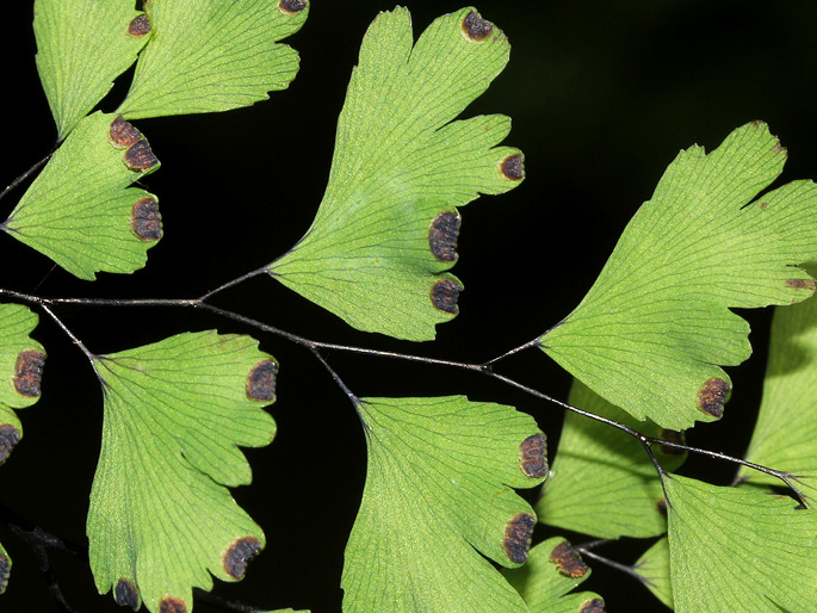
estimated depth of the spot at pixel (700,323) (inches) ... 3.9
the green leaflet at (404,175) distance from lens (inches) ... 3.9
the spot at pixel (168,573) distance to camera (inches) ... 3.7
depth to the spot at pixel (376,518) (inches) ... 4.0
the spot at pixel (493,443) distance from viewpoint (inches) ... 3.9
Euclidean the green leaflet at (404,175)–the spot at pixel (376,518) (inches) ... 0.9
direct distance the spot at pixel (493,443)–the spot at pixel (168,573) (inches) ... 0.8
